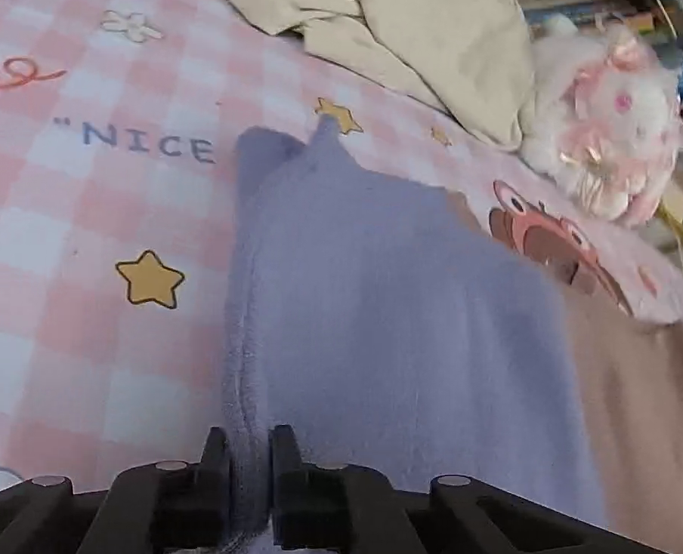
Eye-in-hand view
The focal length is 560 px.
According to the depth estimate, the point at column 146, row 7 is 31.7 centimeters from the camera.
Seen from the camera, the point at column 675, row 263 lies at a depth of 69.0 centimeters.
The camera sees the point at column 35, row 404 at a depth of 14.2 centimeters.
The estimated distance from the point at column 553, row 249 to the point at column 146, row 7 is 34.2 centimeters.
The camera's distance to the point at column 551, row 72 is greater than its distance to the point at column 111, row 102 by 23.5 centimeters.
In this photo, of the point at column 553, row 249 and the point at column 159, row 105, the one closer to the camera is the point at column 159, row 105.
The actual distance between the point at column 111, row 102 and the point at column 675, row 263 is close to 73.2 centimeters.
